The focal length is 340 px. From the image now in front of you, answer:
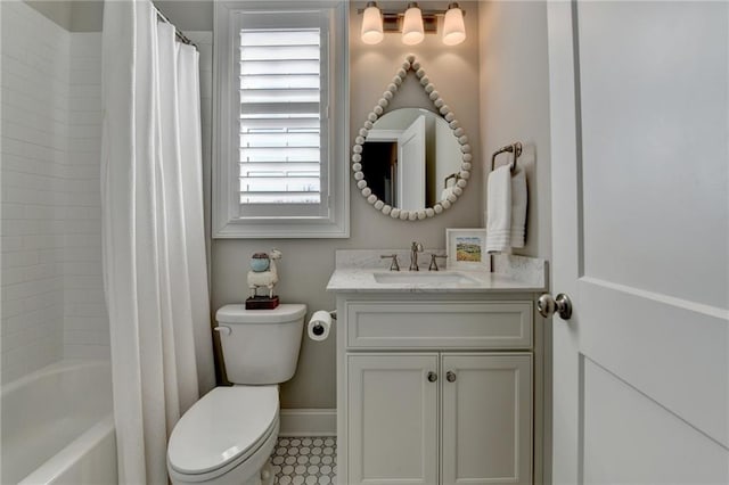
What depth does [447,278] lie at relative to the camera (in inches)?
66.7

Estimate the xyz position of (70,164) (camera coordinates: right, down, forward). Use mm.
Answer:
(-1431, -379, 1646)

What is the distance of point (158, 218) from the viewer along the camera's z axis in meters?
1.39

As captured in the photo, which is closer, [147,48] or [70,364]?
[147,48]

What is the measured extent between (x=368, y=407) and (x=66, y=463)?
95cm

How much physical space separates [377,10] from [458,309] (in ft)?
5.17

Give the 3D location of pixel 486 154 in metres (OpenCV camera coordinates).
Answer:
(0.65, -0.47, 1.80)

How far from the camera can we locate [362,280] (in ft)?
4.77

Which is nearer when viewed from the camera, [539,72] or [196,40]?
[539,72]

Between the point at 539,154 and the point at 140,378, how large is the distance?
1.72m

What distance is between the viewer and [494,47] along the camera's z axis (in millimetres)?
1672

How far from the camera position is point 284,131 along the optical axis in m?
1.87

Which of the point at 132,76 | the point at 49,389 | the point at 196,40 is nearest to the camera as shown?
the point at 132,76

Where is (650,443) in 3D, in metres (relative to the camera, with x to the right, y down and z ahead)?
(0.49, 0.35, 0.58)

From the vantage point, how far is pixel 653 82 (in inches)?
21.9

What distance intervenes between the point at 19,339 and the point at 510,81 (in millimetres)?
2436

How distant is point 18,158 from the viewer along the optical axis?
1485 millimetres

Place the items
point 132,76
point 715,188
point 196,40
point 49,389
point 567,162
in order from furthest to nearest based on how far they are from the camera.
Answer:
point 196,40 → point 49,389 → point 132,76 → point 567,162 → point 715,188

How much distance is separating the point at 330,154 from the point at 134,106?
2.98 ft

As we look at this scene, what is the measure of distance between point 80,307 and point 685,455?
217 centimetres

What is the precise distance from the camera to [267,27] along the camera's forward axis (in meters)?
1.87

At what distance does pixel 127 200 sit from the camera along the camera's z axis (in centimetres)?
122

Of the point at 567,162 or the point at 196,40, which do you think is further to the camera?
the point at 196,40
